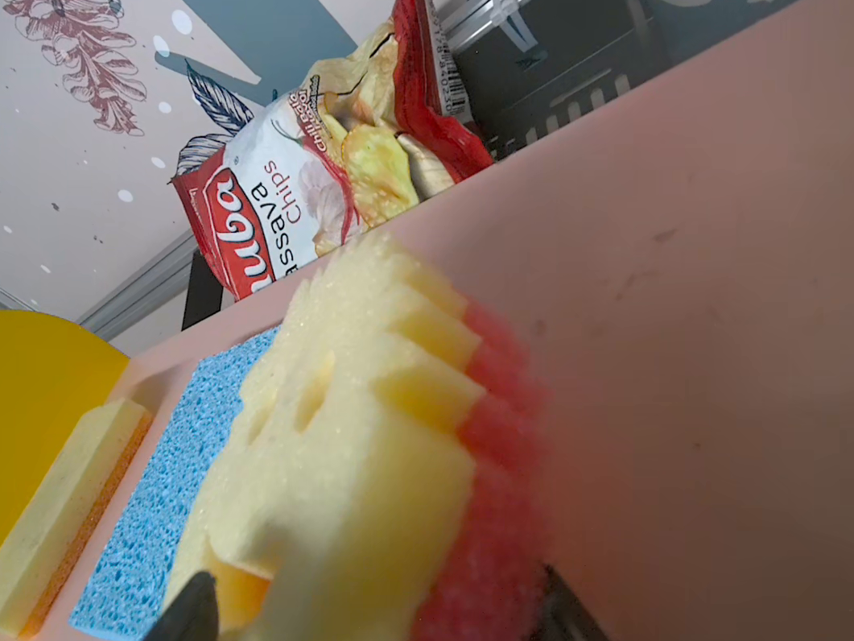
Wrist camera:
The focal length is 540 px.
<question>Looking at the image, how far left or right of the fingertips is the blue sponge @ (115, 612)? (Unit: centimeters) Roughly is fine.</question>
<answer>For the blue sponge @ (115, 612): 9 centimeters left.</answer>
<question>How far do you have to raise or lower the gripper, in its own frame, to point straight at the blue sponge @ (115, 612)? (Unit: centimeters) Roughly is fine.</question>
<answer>Move 10 centimeters down.</answer>
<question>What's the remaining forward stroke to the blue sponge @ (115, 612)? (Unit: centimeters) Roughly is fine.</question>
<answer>Close to 6 centimeters.</answer>
